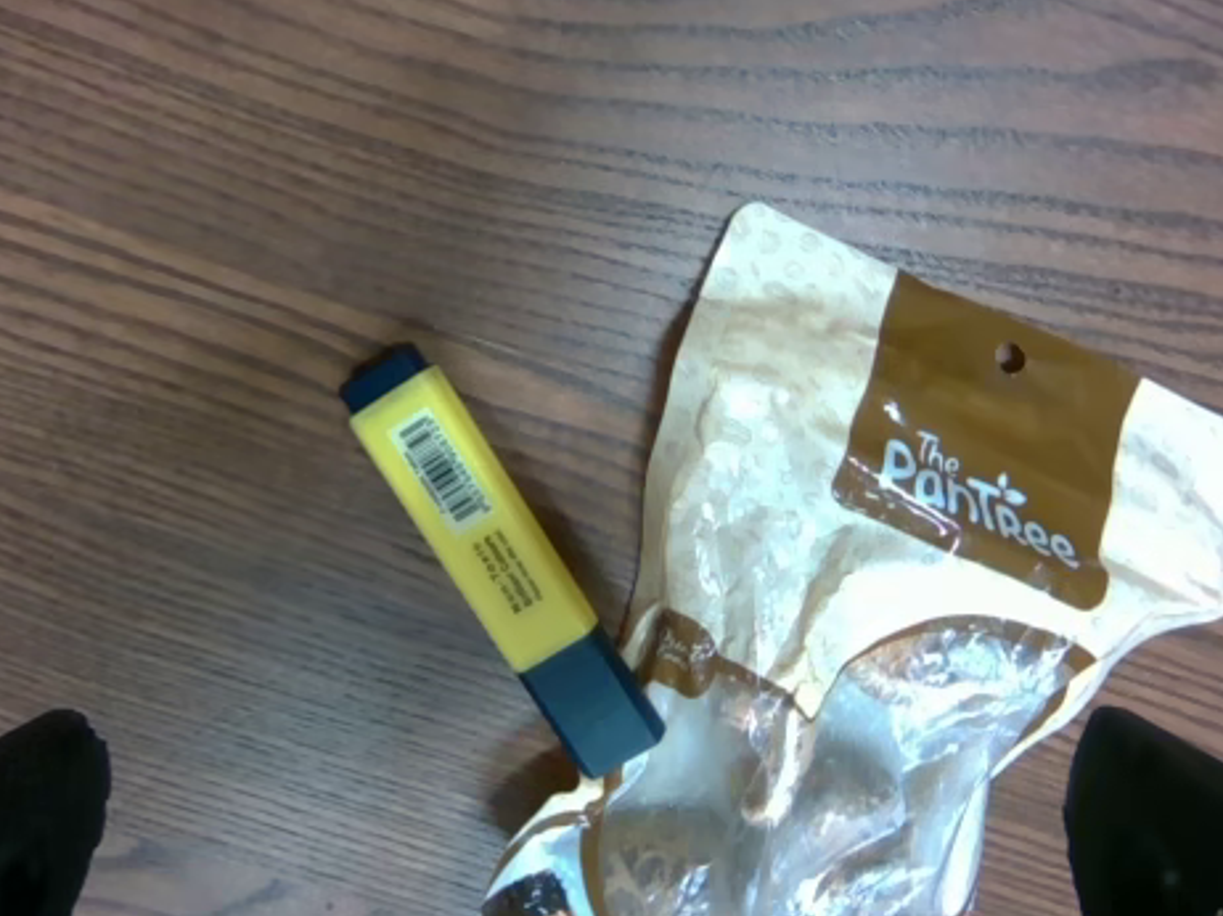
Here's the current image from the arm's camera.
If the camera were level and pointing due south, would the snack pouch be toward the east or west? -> west
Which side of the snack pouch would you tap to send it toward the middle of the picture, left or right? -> right
